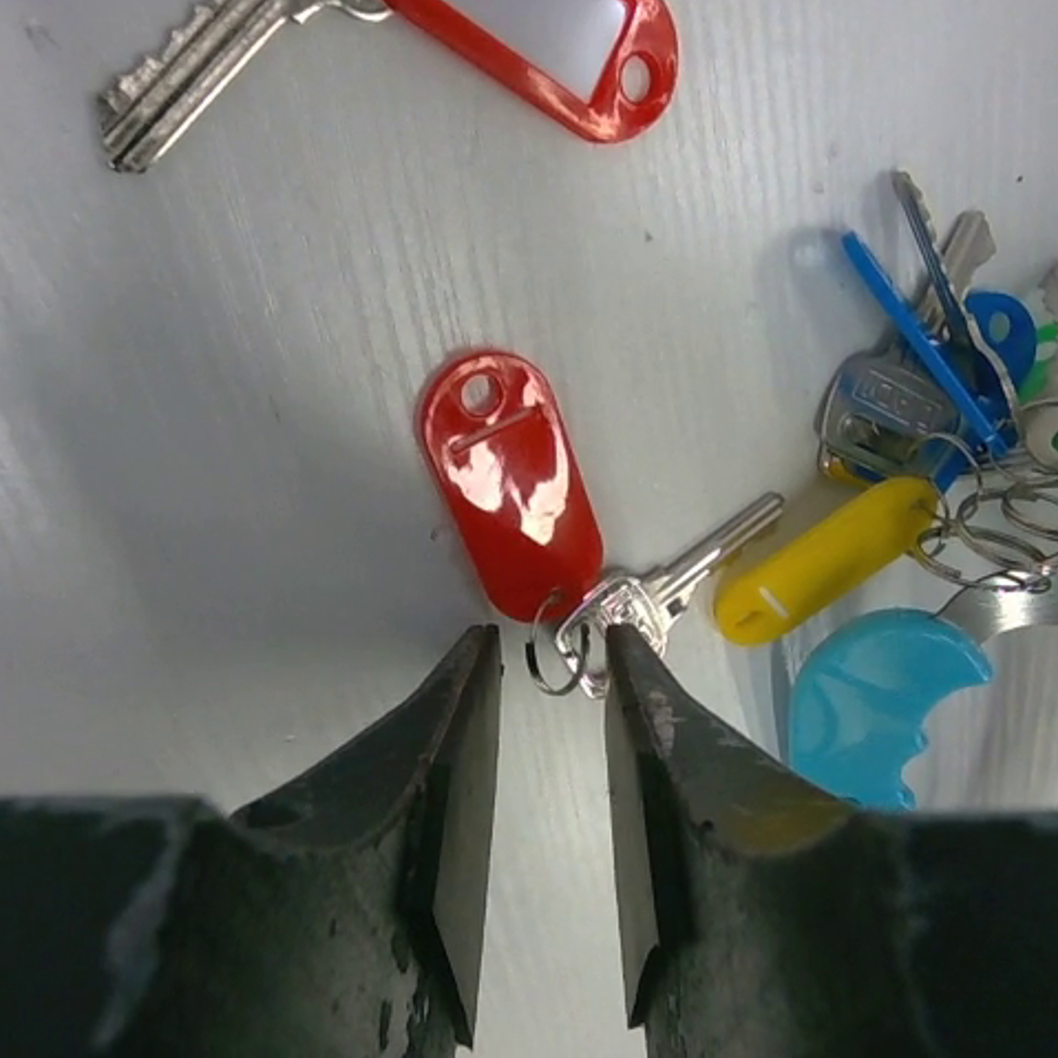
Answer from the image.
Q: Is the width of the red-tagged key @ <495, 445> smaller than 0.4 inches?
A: nope
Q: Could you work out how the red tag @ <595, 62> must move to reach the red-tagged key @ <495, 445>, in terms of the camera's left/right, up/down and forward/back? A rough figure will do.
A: left 1 inch, then down 2 inches, then forward 1 inch
